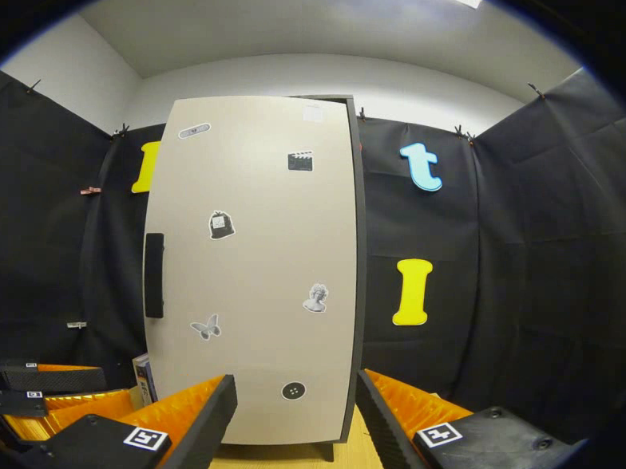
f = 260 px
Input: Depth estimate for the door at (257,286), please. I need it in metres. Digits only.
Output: 0.367
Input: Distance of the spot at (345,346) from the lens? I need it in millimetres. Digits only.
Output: 379
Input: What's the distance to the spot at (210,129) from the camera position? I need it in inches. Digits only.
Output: 15.5
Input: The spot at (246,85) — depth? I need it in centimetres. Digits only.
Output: 121.2
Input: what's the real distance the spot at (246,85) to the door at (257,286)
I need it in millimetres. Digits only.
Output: 1395
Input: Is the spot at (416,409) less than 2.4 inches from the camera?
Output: nope
